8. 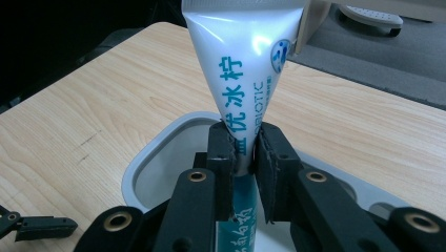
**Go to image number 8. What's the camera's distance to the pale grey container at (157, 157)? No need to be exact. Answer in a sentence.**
It's about 15 centimetres away.

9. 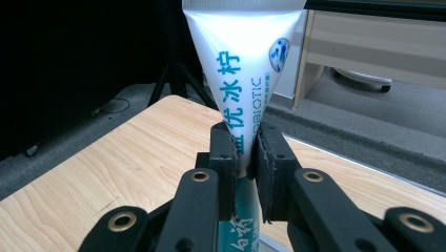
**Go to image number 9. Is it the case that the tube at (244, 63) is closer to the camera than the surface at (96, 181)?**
Yes

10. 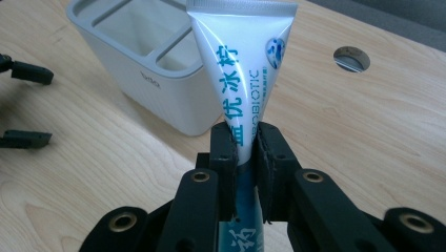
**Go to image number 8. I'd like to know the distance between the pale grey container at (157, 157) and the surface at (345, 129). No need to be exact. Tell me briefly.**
About 23 centimetres apart.

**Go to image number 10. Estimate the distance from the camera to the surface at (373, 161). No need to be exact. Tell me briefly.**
Estimated at 25 centimetres.

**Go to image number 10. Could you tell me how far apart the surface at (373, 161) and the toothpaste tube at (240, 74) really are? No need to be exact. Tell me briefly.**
approx 24 centimetres

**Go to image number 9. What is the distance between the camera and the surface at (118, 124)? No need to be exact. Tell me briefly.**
150 centimetres.

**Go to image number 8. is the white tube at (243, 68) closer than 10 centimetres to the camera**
Yes

